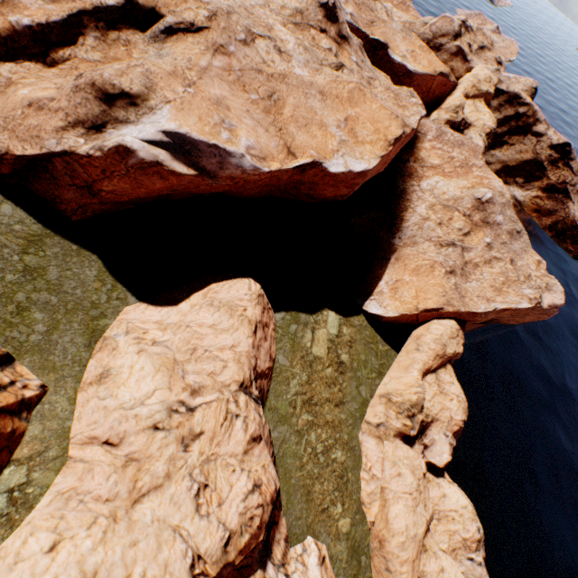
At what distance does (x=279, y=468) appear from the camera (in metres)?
16.9

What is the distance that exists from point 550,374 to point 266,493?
40.6 metres

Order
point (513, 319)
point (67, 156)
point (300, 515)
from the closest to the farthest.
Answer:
point (67, 156) < point (300, 515) < point (513, 319)

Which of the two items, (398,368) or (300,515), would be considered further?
(398,368)

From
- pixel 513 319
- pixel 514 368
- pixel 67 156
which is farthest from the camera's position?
pixel 514 368

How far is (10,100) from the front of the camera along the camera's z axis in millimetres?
14305

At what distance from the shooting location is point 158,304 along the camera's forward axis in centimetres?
1636

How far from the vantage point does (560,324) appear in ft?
137

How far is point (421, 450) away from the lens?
2267 centimetres

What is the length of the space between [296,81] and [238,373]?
883 inches

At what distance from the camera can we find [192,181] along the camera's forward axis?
52.5 ft

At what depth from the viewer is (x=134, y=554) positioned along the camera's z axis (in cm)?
1051

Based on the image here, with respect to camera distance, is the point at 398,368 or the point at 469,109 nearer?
the point at 398,368

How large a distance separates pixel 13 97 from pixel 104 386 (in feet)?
49.2

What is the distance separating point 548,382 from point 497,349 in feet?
26.4

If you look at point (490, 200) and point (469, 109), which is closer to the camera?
point (490, 200)

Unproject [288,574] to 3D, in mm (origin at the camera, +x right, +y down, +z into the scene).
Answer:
(-22, 13886, 14039)

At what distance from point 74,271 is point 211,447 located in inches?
443

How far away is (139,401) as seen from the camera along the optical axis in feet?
40.9

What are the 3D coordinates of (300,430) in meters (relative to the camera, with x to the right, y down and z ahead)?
(0.74, 9.23, 18.88)

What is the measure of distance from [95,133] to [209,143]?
5.43 m

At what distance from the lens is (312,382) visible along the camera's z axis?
21078 millimetres

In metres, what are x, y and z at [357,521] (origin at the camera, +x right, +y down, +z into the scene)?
(4.43, 15.11, 18.78)
